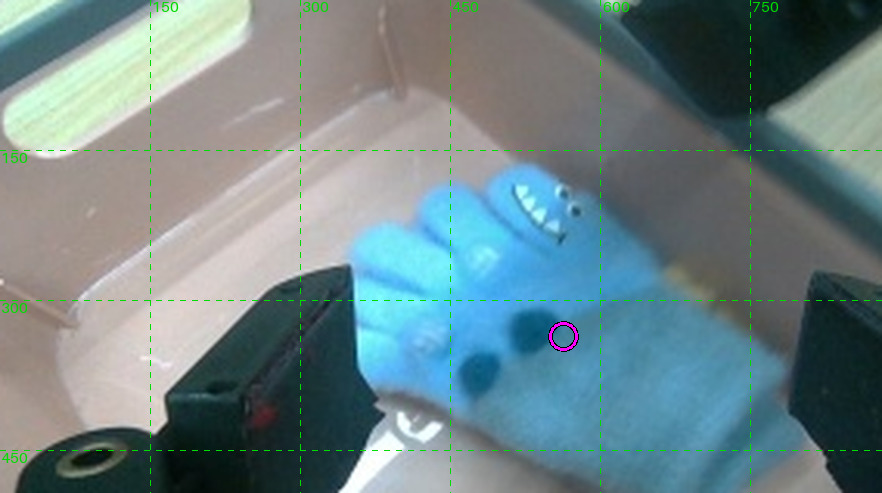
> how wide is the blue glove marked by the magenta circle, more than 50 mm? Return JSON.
{"answer": true}
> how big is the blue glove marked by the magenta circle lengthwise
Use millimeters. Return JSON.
{"answer_mm": 138}
